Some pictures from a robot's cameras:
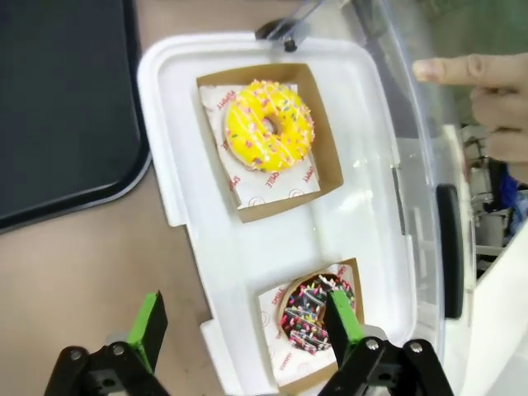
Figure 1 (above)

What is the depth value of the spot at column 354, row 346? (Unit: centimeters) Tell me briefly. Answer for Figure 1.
9.4 cm.

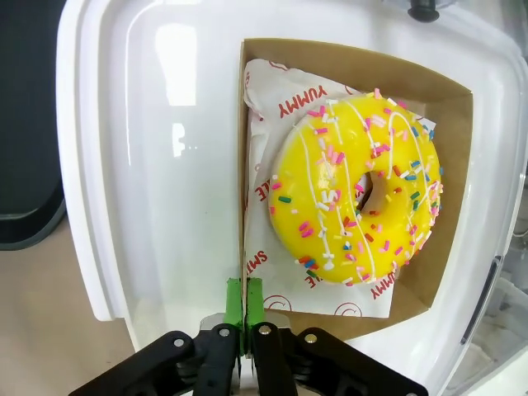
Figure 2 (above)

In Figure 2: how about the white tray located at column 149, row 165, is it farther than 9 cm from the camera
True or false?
true

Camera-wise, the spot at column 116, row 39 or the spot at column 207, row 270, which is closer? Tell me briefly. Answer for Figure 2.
Looks like the spot at column 116, row 39.

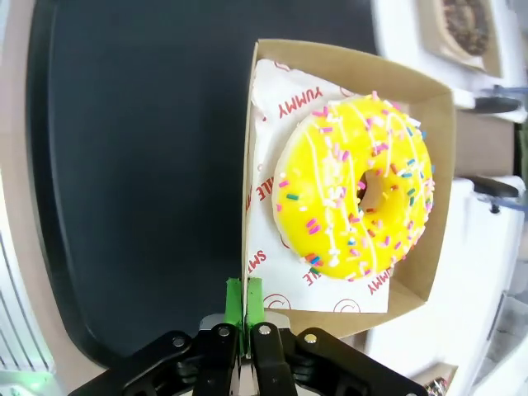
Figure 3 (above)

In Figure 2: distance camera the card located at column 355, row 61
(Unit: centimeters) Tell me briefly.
Roughly 11.9 cm from the viewpoint.

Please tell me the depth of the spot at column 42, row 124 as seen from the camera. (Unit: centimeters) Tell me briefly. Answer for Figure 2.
Roughly 13.1 cm from the viewpoint.

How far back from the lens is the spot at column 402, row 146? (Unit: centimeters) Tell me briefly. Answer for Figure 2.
Close to 12.3 cm.

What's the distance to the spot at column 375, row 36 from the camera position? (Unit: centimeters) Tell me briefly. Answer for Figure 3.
18.8 cm or so.

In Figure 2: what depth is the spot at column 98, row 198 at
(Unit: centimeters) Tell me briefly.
The depth is 12.8 cm.

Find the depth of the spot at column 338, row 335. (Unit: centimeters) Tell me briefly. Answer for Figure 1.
The spot at column 338, row 335 sits about 11.4 cm away.

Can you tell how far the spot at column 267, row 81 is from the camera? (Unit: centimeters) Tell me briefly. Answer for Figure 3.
Somewhere near 13.1 cm.

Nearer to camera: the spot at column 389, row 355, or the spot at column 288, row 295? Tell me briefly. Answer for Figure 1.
That's the spot at column 389, row 355.

